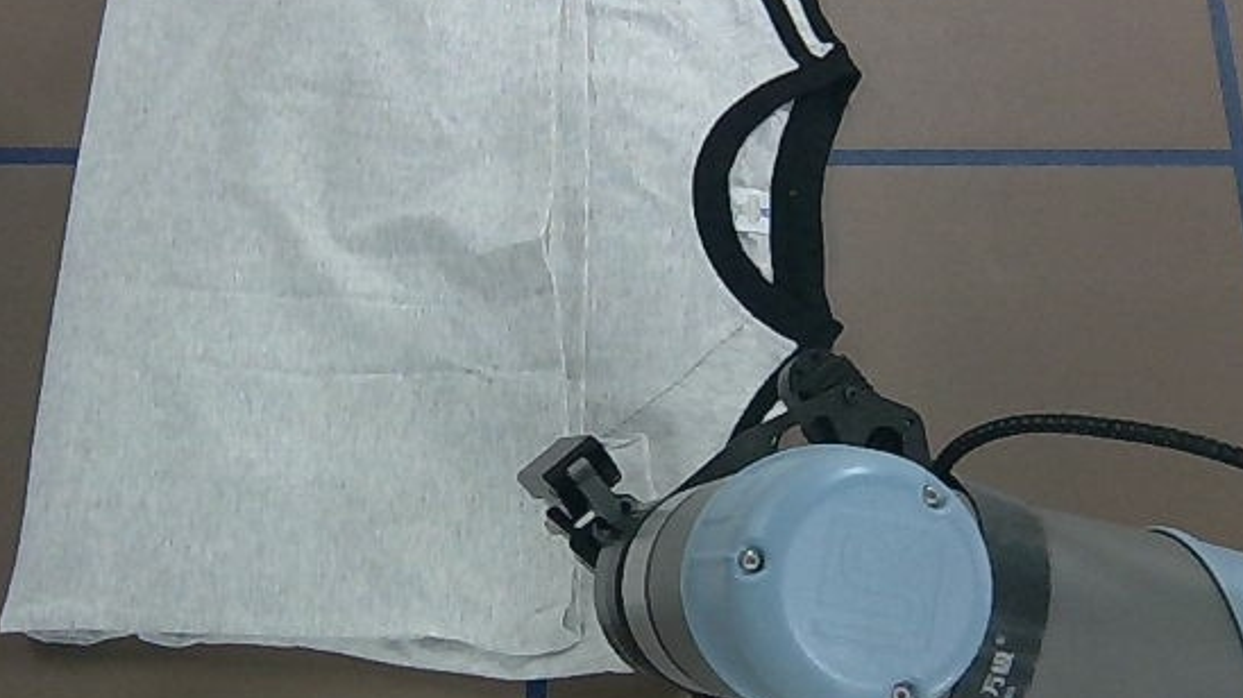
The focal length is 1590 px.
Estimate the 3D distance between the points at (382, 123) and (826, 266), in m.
0.262
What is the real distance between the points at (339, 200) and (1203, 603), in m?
0.553
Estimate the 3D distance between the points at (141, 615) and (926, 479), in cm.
48.5
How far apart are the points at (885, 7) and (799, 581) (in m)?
0.592
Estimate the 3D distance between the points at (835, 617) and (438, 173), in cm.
52.0
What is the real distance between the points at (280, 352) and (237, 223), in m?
0.080
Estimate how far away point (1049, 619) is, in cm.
44.8
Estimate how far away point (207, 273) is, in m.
0.867
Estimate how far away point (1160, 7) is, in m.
0.939
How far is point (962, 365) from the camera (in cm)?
85.8
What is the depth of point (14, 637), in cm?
79.8
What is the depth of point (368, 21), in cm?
92.5
